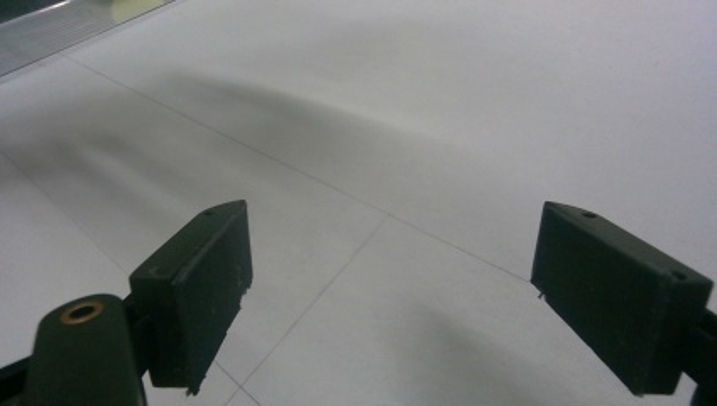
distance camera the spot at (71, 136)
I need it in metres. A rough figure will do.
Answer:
Close to 0.25 metres.
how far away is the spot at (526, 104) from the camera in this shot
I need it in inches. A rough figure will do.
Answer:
9 inches or so.
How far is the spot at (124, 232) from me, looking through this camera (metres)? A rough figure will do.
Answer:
I'd say 0.19 metres.
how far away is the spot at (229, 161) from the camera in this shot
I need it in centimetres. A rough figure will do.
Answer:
Maybe 21 centimetres.
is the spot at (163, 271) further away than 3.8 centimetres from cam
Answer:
Yes
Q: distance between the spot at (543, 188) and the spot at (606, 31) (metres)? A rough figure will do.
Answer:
Looks like 0.18 metres.
